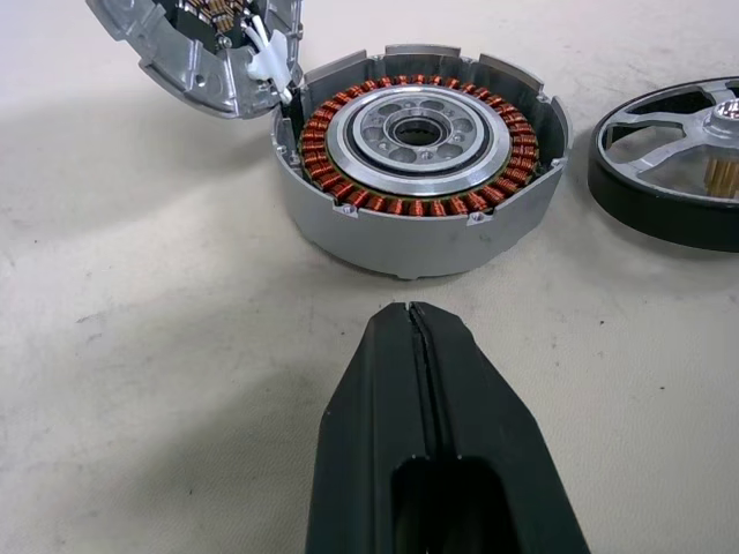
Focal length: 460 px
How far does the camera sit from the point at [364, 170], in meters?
0.135m
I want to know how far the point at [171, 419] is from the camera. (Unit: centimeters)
11.2cm
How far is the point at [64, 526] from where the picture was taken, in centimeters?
9.9cm
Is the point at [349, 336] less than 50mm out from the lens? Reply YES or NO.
NO
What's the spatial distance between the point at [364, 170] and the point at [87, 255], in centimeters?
9.5cm
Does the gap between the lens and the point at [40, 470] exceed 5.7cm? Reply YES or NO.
YES
